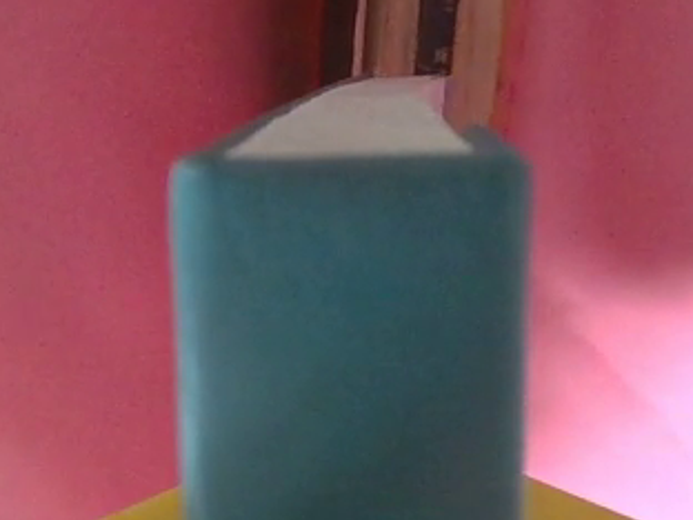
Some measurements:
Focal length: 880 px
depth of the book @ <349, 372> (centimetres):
4.9
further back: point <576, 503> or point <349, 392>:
point <576, 503>
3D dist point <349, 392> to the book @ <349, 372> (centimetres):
0.1
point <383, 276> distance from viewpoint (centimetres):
4.8
